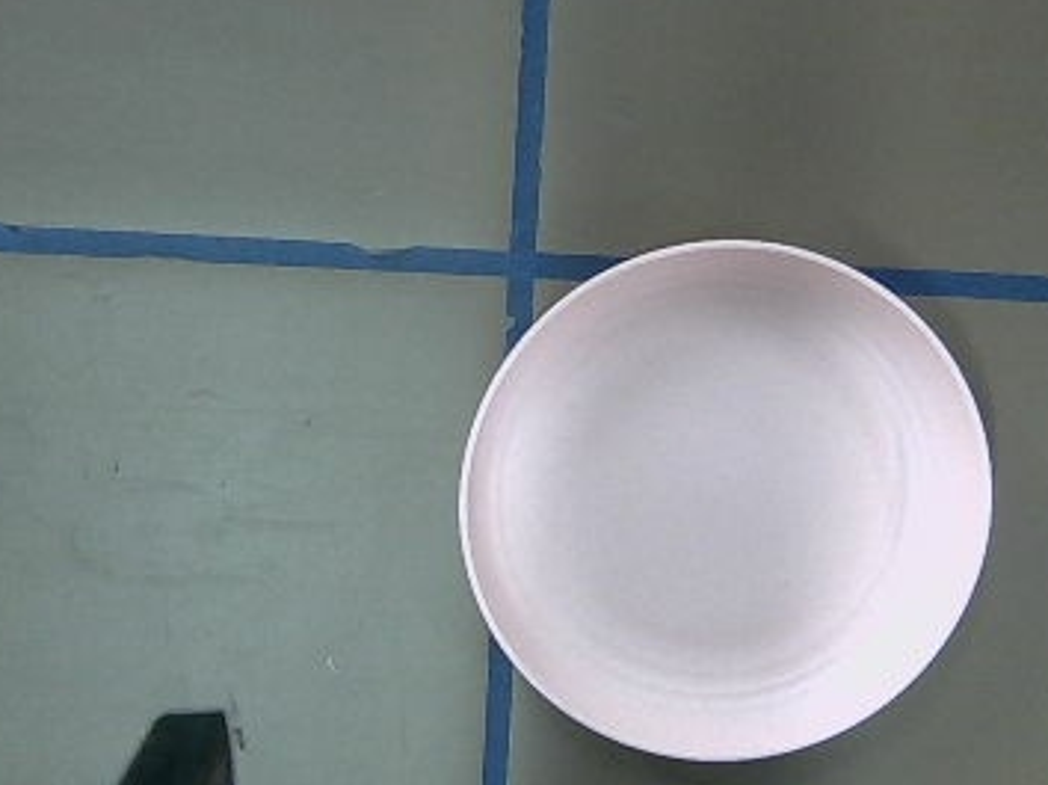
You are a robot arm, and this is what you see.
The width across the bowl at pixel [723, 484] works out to 19.7 cm.
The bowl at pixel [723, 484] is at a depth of 53.3 cm.
